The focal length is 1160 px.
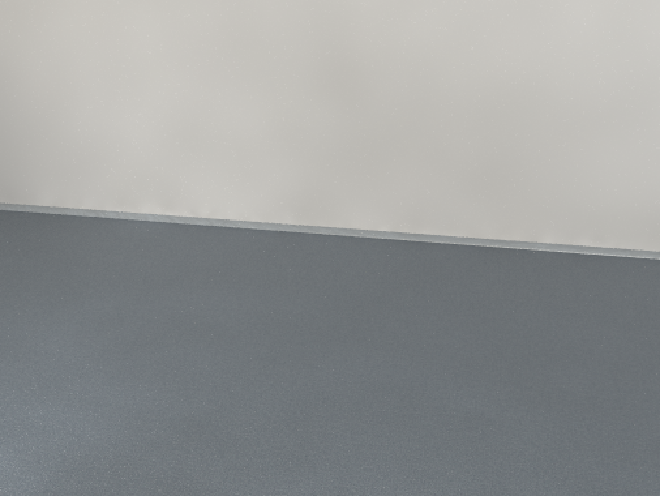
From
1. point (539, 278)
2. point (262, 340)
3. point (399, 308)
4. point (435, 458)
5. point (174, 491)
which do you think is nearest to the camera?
point (174, 491)

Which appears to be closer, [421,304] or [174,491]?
[174,491]

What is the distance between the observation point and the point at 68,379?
4.61 meters

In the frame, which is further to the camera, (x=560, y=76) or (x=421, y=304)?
(x=560, y=76)

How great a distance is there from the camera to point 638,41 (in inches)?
223

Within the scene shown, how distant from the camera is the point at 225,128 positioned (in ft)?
19.8

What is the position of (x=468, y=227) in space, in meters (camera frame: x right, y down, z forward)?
(0.71, -0.10, 6.10)

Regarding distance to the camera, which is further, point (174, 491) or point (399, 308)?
point (399, 308)

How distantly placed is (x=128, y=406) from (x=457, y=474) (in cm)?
129

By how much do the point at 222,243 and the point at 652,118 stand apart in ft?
7.15

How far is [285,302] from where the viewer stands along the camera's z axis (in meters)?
5.38

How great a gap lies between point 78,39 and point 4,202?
1048 mm

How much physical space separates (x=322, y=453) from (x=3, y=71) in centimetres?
305

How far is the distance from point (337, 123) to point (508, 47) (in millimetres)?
900

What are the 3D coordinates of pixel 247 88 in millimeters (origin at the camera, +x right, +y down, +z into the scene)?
(-426, -810, 5957)

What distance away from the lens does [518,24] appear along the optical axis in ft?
18.7

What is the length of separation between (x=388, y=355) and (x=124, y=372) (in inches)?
43.9

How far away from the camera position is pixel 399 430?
4.37m

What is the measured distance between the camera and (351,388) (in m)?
4.65

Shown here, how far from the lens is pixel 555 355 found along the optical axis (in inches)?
197

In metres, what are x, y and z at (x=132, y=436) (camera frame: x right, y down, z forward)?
(-0.73, 0.70, 4.23)

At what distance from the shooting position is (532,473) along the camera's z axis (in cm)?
414

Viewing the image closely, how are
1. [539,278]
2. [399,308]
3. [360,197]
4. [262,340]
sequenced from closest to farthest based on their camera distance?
[262,340]
[399,308]
[539,278]
[360,197]
